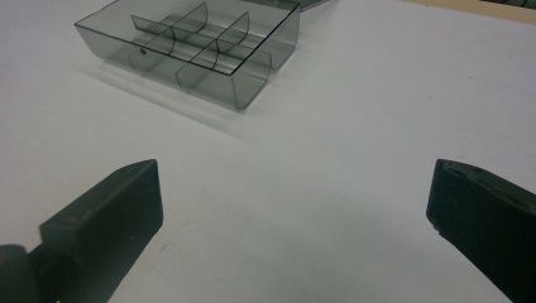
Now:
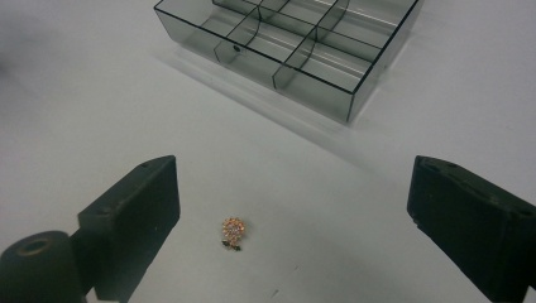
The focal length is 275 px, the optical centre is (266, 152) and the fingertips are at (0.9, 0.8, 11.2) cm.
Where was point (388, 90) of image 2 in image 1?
[277, 86]
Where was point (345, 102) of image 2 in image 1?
[230, 88]
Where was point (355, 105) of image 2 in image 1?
[243, 93]
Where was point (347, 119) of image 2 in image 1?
[237, 106]
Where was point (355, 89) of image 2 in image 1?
[233, 71]
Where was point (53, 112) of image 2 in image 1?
out of view
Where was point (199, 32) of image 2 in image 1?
[116, 44]
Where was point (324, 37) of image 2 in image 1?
[228, 50]
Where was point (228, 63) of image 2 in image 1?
[144, 72]
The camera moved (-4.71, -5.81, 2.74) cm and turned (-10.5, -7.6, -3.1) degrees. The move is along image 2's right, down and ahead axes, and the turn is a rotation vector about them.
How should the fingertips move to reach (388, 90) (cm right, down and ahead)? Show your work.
In image 1: (277, 86)
Lens distortion: small
With the camera's turn undone = (277, 86) rotated by (10.5, 7.6, 3.1) degrees = (321, 30)
Parallax in x = 321 - 388 = -67 px
Pixels from centre = 321 - 266 = 55 px
Depth = (focal length · move right - pixels from centre · move ahead) / parallax = (275 · (-4.71) - 55 · 2.74) / (-67) = (-1295.25 - 150.7) / (-67) = -1445.95 / (-67) = 21.6 cm
Right of the camera = (x - centre x) · depth / focal length = (388 - 266) · 21.6 / 275 = 9.6 cm
Down from the camera = (y - centre y) · depth / focal length = (90 - 152) · 21.6 / 275 = -4.9 cm
From the fingertips = (right, down, depth) - fingertips = (9.6, -4.9, 21.6) - (0.9, 0.8, 11.2) = (8.7, -5.7, 10.4) cm
If I closed now, would that point be between the fingertips? no
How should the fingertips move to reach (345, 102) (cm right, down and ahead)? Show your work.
In image 1: (230, 88)
Lens distortion: small
With the camera's turn undone = (230, 88) rotated by (10.5, 7.6, 3.1) degrees = (271, 32)
Parallax in x = 271 - 345 = -74 px
Pixels from centre = 271 - 266 = 5 px
Depth = (focal length · move right - pixels from centre · move ahead) / parallax = (275 · (-4.71) - 5 · 2.74) / (-74) = (-1295.25 - 13.7) / (-74) = -1308.95 / (-74) = 17.7 cm
Right of the camera = (x - centre x) · depth / focal length = (345 - 266) · 17.7 / 275 = 5.1 cm
Down from the camera = (y - centre y) · depth / focal length = (102 - 152) · 17.7 / 275 = -3.2 cm
From the fingertips = (right, down, depth) - fingertips = (5.1, -3.2, 17.7) - (0.9, 0.8, 11.2) = (4.2, -4.0, 6.5) cm
If I closed now, would that point be between the fingertips? no
